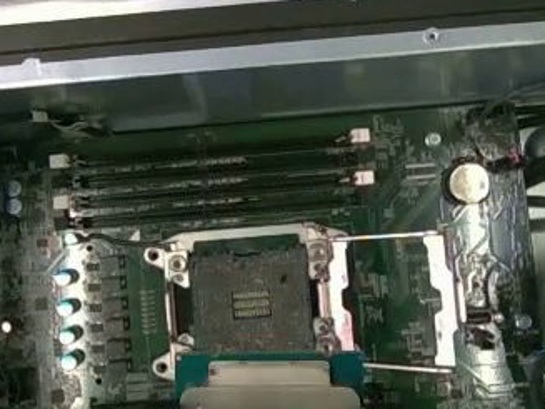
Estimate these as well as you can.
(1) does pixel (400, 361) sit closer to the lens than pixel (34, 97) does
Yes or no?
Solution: No
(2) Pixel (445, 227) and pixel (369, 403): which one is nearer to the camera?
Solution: Pixel (369, 403)
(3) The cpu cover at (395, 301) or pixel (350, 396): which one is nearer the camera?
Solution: Pixel (350, 396)
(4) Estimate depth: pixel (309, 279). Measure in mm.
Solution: 331 millimeters
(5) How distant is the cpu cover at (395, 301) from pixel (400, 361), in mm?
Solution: 30 millimeters
